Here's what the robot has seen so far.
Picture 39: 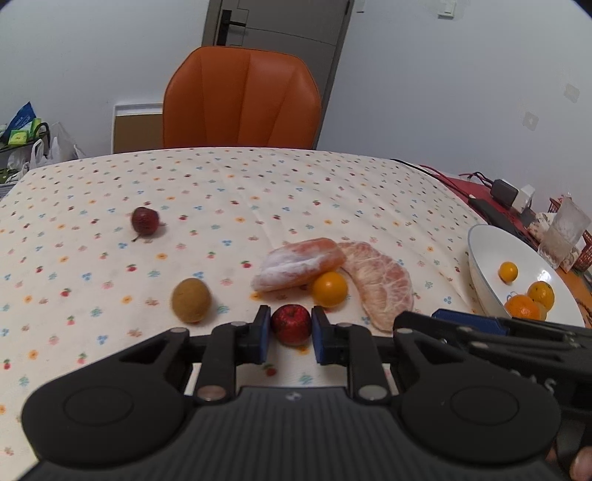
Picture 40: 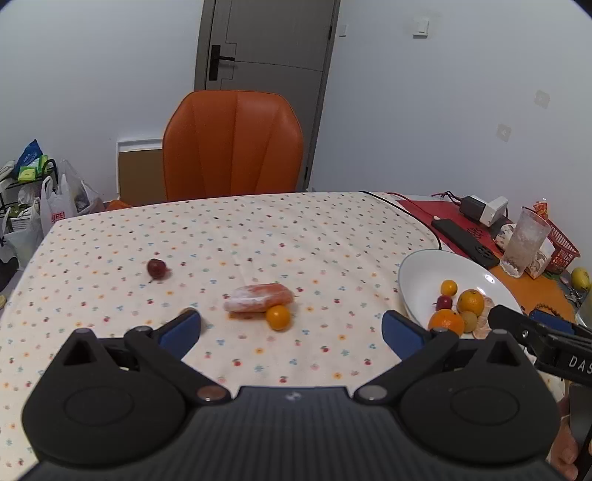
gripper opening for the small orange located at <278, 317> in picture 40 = 2.5 cm.
